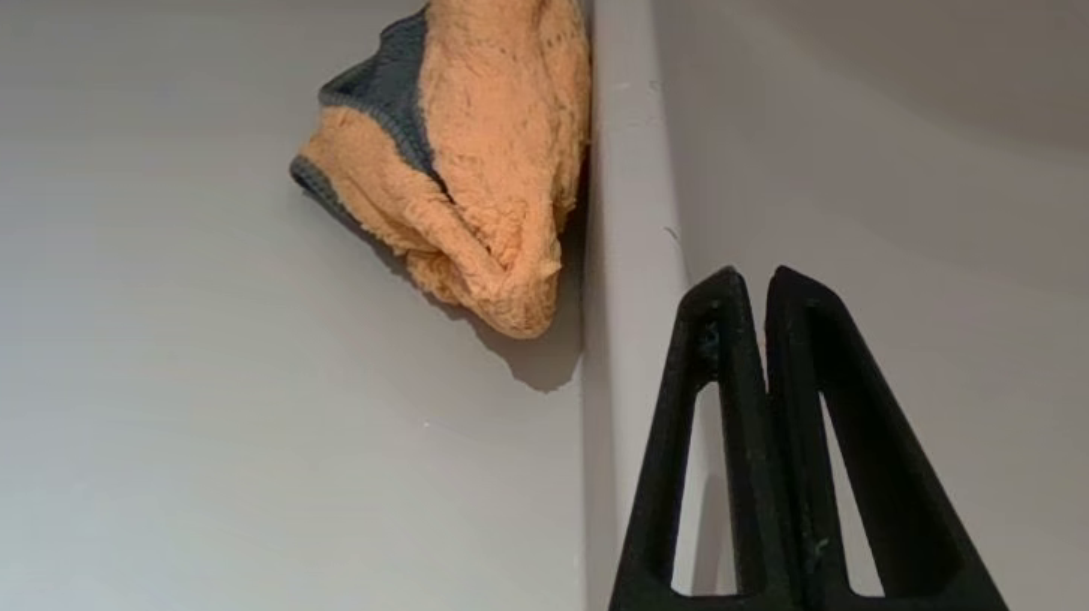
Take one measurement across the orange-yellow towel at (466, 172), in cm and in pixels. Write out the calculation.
Real span ≈ 7.2 cm
Endpoints: (394, 256), (586, 34)
Span in pixels = √((586 − 394)² + (256 − 34)²) = 294 px
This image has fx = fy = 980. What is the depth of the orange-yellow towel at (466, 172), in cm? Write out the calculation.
Depth = focal length × real span / span in pixels = 980 × 7.2 / 294 = 24.0 cm
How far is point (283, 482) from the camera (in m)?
0.227
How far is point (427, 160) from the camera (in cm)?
22.9
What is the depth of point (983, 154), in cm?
37.3
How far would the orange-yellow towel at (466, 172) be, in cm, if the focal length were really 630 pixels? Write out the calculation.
Depth = focal length × real span / span in pixels = 630 × 7.2 / 294 = 15.4 cm
